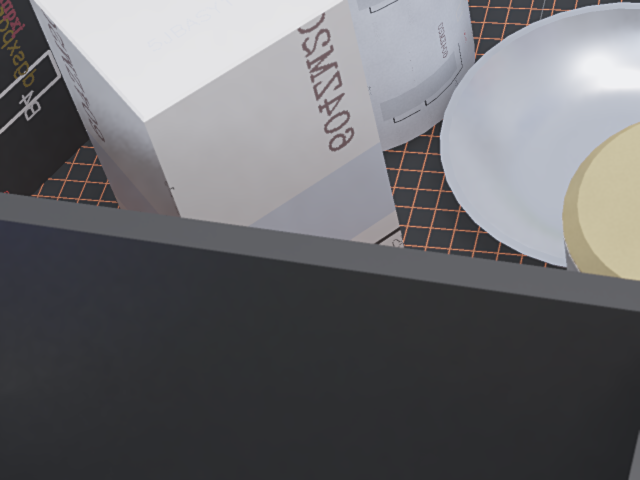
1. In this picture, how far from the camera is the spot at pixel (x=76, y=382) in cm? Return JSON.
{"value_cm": 41.3}
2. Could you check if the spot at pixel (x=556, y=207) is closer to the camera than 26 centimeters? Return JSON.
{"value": false}
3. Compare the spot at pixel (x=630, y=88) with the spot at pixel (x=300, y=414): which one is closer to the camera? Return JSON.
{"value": "spot at pixel (x=300, y=414)"}
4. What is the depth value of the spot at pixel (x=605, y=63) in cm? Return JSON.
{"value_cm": 57.4}
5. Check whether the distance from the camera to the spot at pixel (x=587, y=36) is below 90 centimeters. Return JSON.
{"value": true}
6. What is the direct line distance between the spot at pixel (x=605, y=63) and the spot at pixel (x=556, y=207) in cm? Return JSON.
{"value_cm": 6.2}
